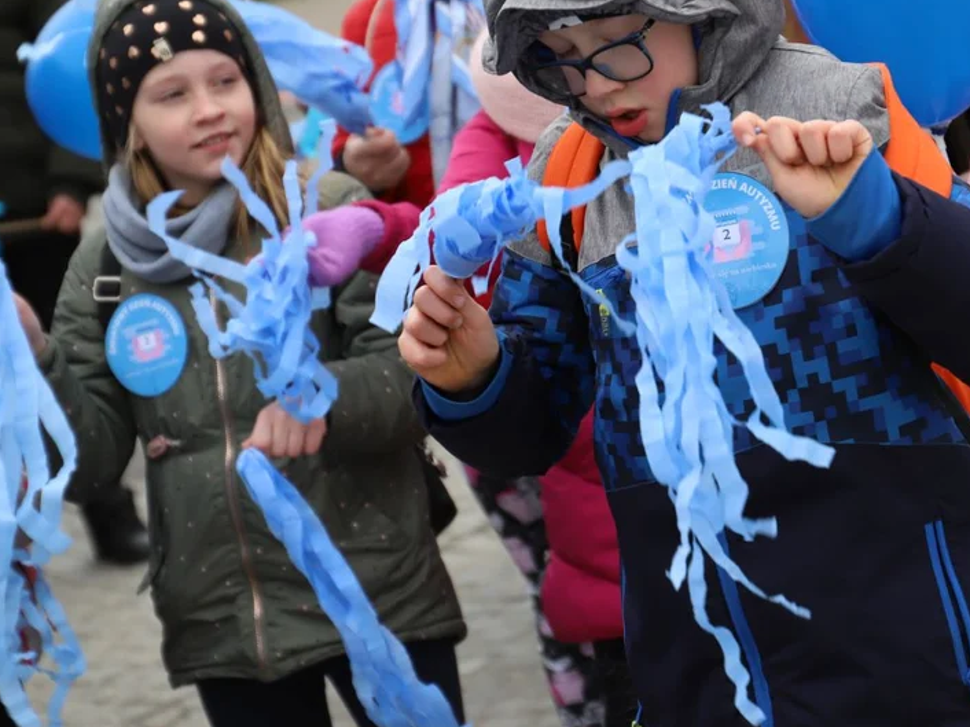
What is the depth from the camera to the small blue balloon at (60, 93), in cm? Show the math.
Edge pixels: (71, 31), (83, 157)
Real size across the view ≈ 26.5 cm
Size in the image = √((83 - 71)² + (157 - 31)²) = 127 px
Focal length ≈ 2070 px
Distance = focal length × real size / size in the image = 2070 × 26.5 / 127 = 431.9 cm
